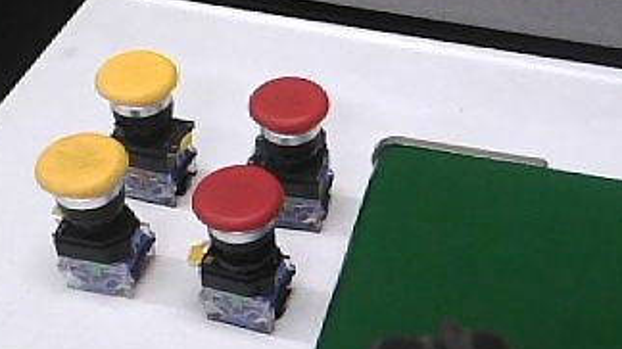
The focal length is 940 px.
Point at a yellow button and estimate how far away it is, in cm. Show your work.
Pixel: (83, 165)
Edge pixels: (37, 165), (127, 165)
Span in the image = 127 − 37 = 90 px
True span ≈ 3.7 cm
Distance = focal length × true span ÷ span in the image = 940 × 3.7 ÷ 90 = 38.6 cm
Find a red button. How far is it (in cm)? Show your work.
Pixel: (237, 198)
Edge pixels: (192, 198), (283, 198)
Span in the image = 283 − 192 = 91 px
True span ≈ 3.7 cm
Distance = focal length × true span ÷ span in the image = 940 × 3.7 ÷ 91 = 38.2 cm
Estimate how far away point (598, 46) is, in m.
0.61
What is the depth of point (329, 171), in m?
0.49
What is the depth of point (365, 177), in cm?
52.2
